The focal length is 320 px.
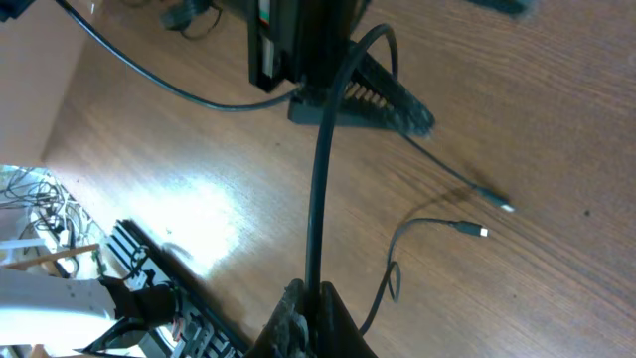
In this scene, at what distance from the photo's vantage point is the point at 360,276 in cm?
41.6

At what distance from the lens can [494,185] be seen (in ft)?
1.177

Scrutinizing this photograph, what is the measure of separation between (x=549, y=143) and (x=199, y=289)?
0.526m

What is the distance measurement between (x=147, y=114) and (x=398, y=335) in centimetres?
57.5

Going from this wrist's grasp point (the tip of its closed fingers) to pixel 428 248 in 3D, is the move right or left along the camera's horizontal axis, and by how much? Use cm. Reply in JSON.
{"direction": "right", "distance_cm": 13.6}

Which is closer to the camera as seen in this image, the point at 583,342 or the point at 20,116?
the point at 583,342

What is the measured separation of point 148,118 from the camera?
615 millimetres

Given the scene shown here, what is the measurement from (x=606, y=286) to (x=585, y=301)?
0.023 metres

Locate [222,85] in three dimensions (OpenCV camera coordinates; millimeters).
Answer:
(-157, -157, 541)

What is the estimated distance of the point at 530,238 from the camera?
1.118 ft

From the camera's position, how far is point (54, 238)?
2.054m

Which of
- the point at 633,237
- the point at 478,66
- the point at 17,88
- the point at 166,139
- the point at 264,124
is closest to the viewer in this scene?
the point at 633,237

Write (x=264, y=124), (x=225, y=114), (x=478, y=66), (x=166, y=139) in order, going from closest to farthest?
(x=478, y=66) < (x=264, y=124) < (x=225, y=114) < (x=166, y=139)

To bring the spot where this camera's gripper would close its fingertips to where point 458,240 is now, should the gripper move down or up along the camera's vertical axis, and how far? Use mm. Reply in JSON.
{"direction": "down", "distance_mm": 36}

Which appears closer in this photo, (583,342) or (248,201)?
(583,342)

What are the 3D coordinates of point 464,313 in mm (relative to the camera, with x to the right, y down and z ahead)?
(169, 153, 362)

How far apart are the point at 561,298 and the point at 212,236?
46.6 centimetres

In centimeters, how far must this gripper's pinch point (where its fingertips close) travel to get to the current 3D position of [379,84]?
13.6

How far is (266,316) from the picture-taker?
0.471 metres

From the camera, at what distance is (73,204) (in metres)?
2.008

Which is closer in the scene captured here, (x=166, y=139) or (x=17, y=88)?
(x=166, y=139)

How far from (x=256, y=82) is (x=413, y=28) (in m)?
0.315

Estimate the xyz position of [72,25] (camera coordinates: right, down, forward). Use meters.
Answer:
(-0.533, -0.335, 0.699)

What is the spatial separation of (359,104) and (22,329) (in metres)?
0.368

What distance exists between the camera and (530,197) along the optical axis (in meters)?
0.344

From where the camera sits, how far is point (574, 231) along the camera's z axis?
0.325m

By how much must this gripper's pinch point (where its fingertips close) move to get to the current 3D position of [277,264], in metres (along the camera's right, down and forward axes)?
(-0.054, 0.090, 0.375)
